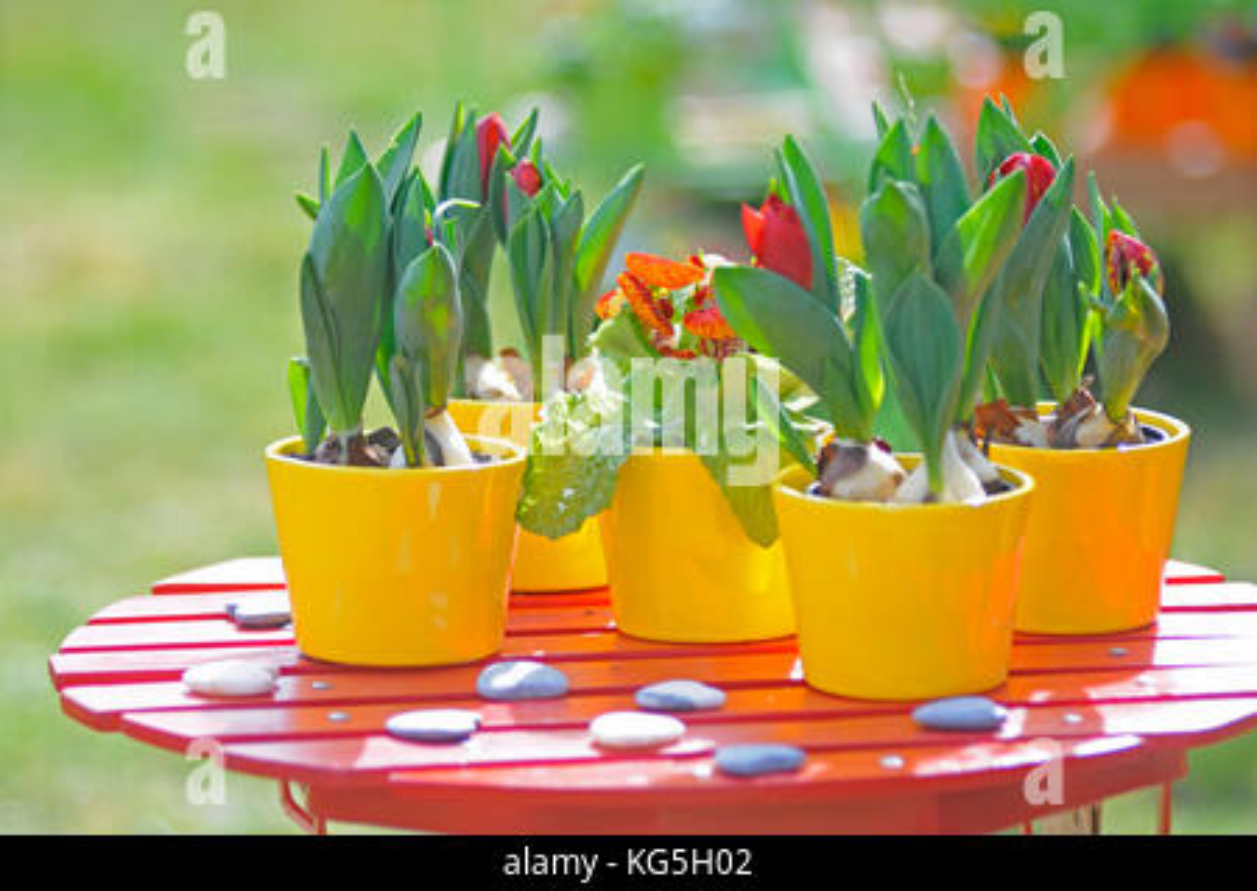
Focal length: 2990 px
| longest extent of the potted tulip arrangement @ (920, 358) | 0.9 feet |
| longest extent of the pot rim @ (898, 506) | 0.4 feet |
